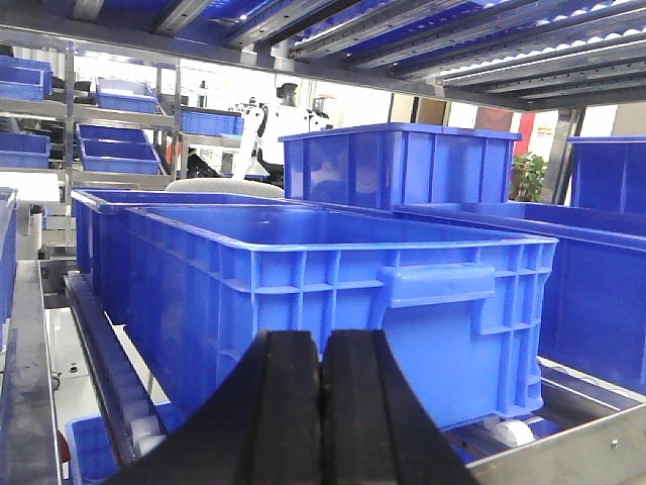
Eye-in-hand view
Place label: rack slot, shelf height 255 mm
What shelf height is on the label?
255 mm

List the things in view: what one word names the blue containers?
Bins

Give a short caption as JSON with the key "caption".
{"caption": "Blue plastic bins on metal roller racks"}

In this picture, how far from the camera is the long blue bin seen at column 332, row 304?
341 mm

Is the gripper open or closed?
It looks closed

